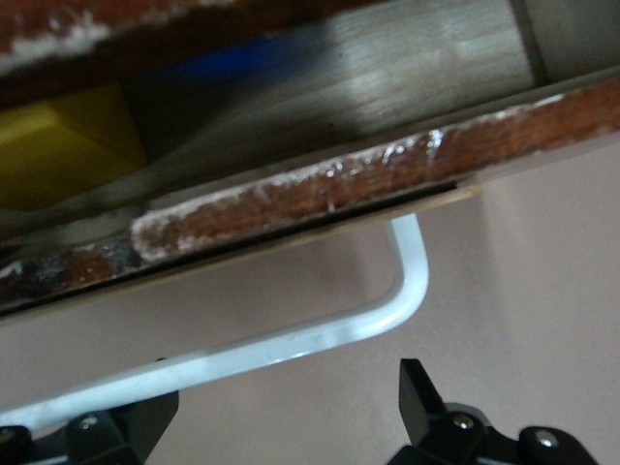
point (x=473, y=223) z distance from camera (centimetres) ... 25.7
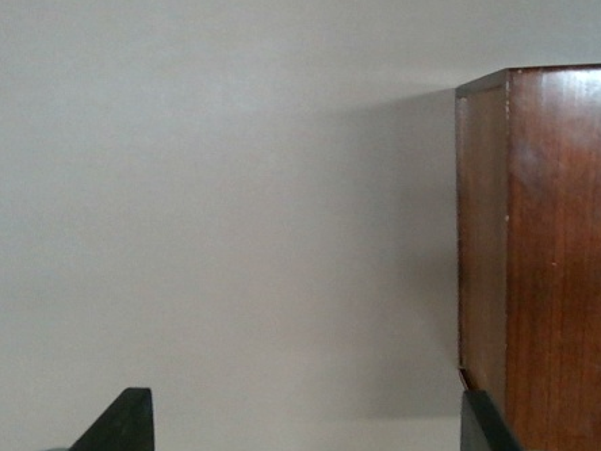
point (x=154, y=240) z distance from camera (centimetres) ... 65.4
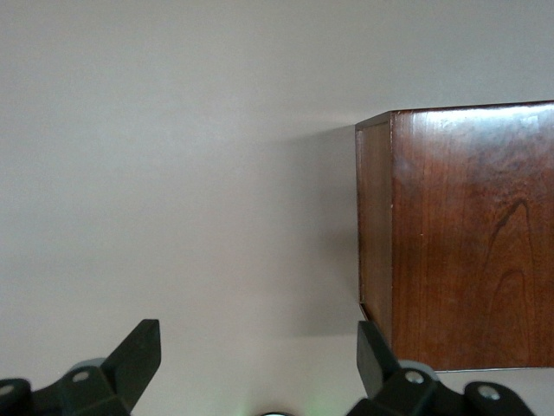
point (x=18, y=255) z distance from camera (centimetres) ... 65.5
